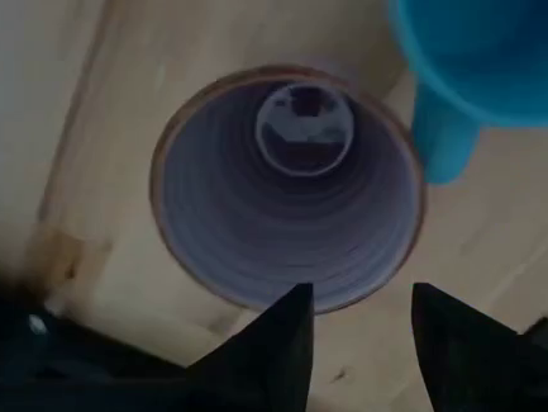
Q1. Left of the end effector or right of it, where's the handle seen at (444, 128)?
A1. right

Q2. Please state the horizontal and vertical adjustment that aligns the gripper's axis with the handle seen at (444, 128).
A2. right by 0.025 m and up by 0.042 m

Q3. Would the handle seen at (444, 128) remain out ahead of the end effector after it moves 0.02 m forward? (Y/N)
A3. Y

